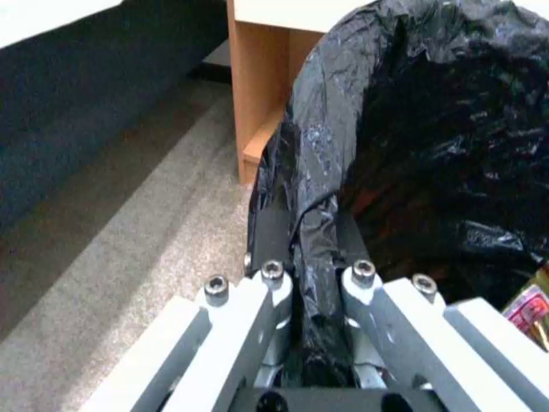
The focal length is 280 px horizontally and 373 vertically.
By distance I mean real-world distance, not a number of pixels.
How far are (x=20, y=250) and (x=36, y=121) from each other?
14.10 inches

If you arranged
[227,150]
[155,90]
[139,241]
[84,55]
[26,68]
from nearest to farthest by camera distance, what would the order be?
[26,68] < [84,55] < [155,90] < [139,241] < [227,150]

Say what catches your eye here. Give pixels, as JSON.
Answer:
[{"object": "crinkly black liner", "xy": [320, 274]}]

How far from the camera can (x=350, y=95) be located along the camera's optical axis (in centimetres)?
12.2

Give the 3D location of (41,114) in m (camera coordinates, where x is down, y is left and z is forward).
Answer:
(-0.077, 0.265, 0.316)

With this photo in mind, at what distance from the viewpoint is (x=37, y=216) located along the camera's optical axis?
602mm

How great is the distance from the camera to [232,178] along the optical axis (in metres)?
0.67

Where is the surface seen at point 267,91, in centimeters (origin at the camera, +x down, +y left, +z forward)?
(-20.4, 1.4, 66.9)

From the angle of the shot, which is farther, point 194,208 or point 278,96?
point 278,96

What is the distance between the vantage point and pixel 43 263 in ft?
1.74

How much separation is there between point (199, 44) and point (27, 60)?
34.3cm

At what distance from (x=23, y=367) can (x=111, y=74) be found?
0.35 metres

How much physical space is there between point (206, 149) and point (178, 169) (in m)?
0.09

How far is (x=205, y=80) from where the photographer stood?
3.265ft

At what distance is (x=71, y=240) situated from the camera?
56.4 cm

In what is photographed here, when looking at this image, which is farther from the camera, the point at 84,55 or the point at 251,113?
the point at 251,113

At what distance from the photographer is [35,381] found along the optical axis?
1.322 feet

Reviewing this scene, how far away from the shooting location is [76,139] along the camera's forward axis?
1.206ft
